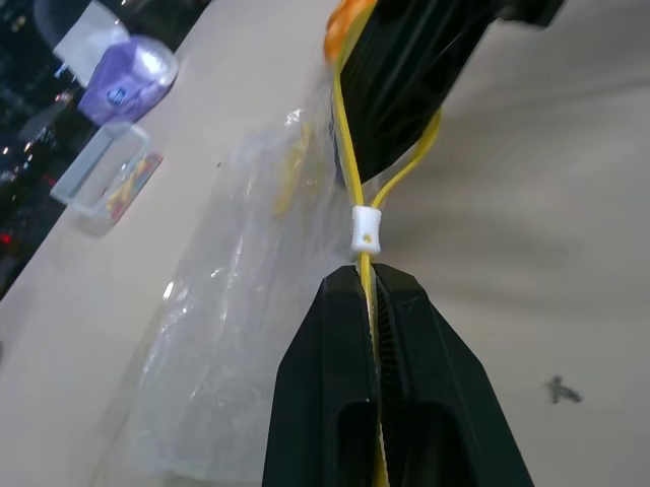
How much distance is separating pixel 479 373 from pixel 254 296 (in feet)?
0.52

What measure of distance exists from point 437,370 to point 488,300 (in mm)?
89

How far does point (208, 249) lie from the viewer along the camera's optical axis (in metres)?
0.26

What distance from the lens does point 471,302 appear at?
0.14m

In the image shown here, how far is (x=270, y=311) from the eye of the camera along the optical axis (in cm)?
19.9

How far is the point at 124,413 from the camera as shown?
221 millimetres

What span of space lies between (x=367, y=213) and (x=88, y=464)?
8.71 inches

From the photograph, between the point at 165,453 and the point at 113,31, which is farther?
the point at 113,31

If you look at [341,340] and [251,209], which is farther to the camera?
[251,209]

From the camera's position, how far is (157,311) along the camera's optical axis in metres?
0.26

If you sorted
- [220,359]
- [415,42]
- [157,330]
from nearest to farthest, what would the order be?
[415,42], [220,359], [157,330]

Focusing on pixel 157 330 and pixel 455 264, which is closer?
pixel 455 264

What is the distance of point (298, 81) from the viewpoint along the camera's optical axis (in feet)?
1.05

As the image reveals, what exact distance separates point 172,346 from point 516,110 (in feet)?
0.71

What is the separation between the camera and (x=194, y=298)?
240mm

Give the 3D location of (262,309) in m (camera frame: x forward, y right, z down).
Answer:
(0.203, -0.031, 0.032)

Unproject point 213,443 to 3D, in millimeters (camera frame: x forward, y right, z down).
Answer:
(173, -48, 86)

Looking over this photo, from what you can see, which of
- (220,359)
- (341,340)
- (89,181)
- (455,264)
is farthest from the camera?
(89,181)

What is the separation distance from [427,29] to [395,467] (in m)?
0.10

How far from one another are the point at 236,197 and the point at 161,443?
0.510 feet

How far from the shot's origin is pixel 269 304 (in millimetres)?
202

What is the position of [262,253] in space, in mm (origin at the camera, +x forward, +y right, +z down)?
(228, -35, 4)

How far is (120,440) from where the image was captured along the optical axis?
0.21 m
